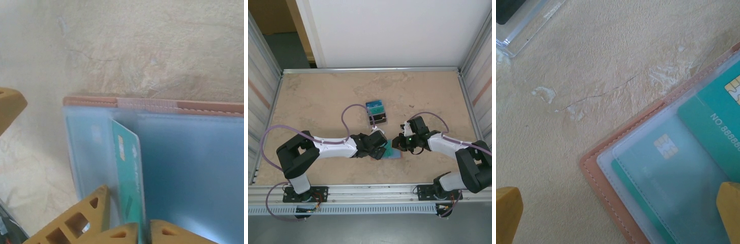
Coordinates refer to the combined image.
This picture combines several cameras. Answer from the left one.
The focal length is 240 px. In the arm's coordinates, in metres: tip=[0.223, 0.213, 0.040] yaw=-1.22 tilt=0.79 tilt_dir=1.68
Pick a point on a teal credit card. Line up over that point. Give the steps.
Teal credit card: at (129, 176)
Spot straight below the gripper: (184, 206)
Error right in the picture ~ -0.018 m
Error up in the picture ~ 0.015 m
Picture right, in the arm's axes = (cos(yaw), sin(yaw)) = (cos(-1.22), sin(-1.22)) = (0.344, -0.939)
Picture up, in the arm's axes = (-sin(yaw), cos(yaw)) = (0.939, 0.344)
Move = error right * picture right + error up * picture up = -0.018 * (0.344, -0.939) + 0.015 * (0.939, 0.344) = (0.008, 0.022) m
Goal = tip + move = (0.223, 0.213) + (0.008, 0.022) = (0.231, 0.235) m
Distance to move = sqrt(0.008**2 + 0.022**2) = 0.023 m
Lined up before the move (within 0.02 m)? 0.023 >= 0.02, so no
